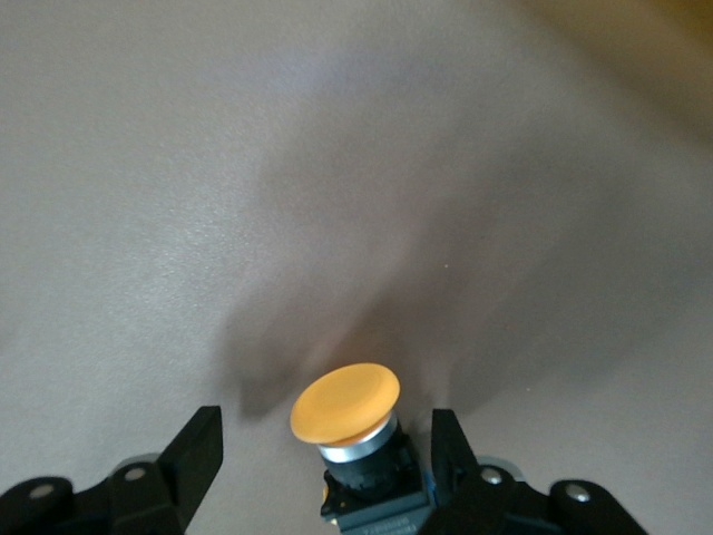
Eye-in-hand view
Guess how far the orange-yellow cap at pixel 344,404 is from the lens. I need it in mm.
140 millimeters
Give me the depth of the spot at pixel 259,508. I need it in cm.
17.3 centimeters
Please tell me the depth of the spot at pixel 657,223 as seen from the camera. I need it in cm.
15.7 centimeters
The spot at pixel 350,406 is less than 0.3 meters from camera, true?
yes
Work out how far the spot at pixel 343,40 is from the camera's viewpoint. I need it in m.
0.145 meters
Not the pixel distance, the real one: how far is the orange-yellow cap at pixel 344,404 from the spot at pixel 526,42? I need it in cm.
13.6 centimeters
